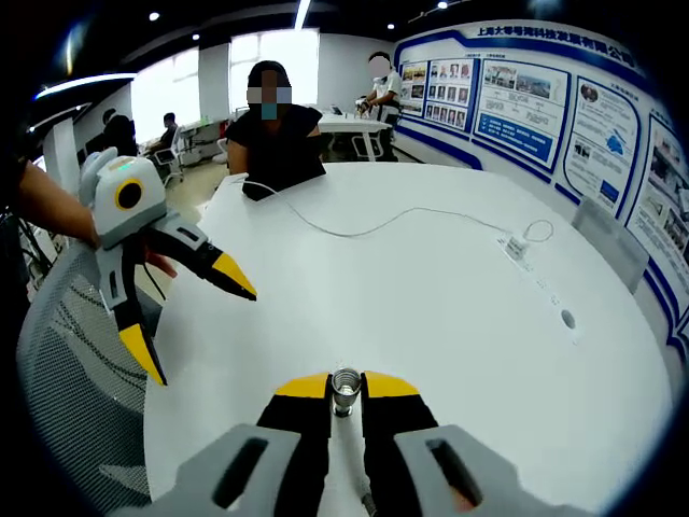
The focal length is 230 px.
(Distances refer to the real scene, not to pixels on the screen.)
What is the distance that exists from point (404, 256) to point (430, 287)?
0.216ft

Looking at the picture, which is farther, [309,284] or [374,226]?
[374,226]

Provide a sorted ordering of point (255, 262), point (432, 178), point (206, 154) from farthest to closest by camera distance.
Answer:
point (206, 154)
point (432, 178)
point (255, 262)

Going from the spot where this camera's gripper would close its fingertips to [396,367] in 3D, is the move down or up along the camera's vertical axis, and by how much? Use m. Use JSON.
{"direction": "down", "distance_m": 0.037}

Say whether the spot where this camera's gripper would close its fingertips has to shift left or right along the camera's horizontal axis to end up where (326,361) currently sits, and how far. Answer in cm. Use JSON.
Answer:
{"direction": "left", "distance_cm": 2.5}

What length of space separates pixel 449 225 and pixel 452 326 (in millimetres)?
244

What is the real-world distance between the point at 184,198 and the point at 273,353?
10.141 feet

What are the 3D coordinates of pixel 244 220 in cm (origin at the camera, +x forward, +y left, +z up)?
(39.7, 19.8, 8.9)

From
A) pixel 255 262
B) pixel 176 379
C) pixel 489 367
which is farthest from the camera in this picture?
pixel 255 262

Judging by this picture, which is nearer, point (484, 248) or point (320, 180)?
point (484, 248)

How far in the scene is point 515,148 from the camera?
5.279 ft

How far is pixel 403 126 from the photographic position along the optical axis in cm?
365.1

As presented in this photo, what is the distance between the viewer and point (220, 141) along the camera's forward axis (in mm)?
2114

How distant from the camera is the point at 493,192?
2.035ft

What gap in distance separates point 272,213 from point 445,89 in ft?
11.038

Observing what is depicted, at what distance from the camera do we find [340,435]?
152 mm

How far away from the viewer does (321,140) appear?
0.493 meters

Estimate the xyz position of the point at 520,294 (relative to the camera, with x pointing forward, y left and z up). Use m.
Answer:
(0.280, -0.270, -0.044)

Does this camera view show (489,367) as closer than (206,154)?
Yes

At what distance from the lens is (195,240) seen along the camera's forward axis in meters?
0.172

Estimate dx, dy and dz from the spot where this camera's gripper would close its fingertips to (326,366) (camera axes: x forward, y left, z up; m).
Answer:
(0.077, 0.025, -0.034)

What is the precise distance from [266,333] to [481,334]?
248mm

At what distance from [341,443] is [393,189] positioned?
0.523 m

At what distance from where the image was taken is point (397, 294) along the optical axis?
276 millimetres

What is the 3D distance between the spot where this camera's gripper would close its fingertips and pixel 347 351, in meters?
0.093

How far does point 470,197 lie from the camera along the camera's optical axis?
54.6 centimetres

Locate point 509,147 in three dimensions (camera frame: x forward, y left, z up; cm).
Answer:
(167.3, -167.5, 124.5)
